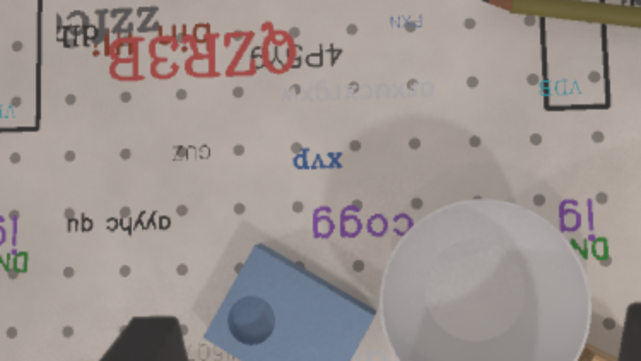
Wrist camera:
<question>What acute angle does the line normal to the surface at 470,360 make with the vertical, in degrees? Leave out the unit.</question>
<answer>54</answer>
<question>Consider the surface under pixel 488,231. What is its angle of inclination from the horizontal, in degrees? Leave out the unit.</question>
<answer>52</answer>
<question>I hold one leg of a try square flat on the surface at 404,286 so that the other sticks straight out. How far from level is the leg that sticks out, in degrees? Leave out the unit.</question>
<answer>33</answer>
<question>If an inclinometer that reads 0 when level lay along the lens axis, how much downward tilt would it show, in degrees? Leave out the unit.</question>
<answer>80</answer>
